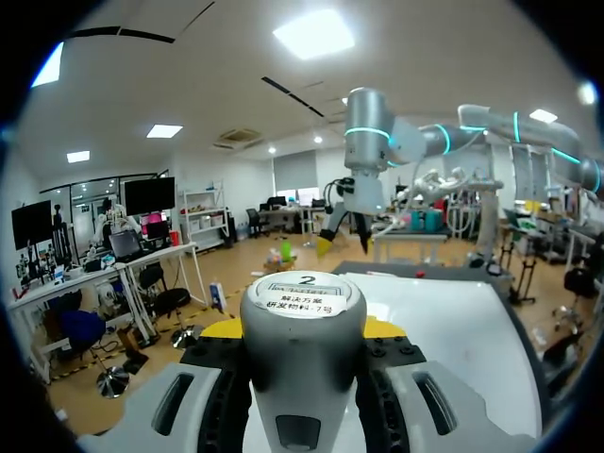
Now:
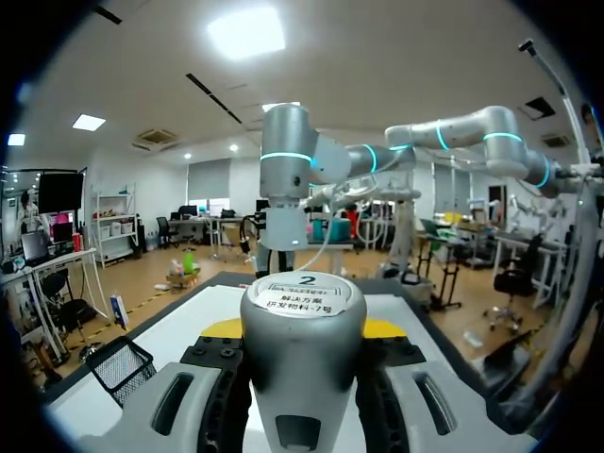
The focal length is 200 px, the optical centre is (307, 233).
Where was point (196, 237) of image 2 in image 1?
[287, 226]
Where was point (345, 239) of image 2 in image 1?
[439, 229]
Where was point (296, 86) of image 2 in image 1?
[370, 78]
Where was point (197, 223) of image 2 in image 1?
[288, 213]
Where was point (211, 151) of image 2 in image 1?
[295, 144]
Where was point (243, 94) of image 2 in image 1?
[322, 90]
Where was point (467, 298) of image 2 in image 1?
[541, 294]
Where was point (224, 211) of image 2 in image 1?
[314, 201]
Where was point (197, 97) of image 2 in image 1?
[276, 97]
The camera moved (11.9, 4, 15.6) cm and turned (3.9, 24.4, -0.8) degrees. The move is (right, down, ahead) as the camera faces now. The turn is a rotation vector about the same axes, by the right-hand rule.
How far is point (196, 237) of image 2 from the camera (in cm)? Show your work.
Match in image 1: (287, 226)
Lens distortion: too large to triangulate
Depth ≈ 496.1 cm
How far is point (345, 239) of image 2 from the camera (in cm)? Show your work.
Match in image 1: (439, 229)
Lens distortion: too large to triangulate
Depth ≈ 163.7 cm
